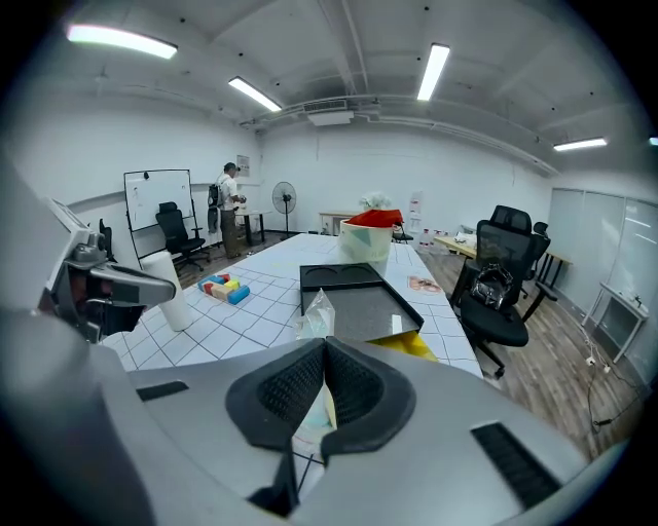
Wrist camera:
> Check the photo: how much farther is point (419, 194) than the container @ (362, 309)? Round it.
272 cm
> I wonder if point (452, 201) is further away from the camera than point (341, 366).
yes
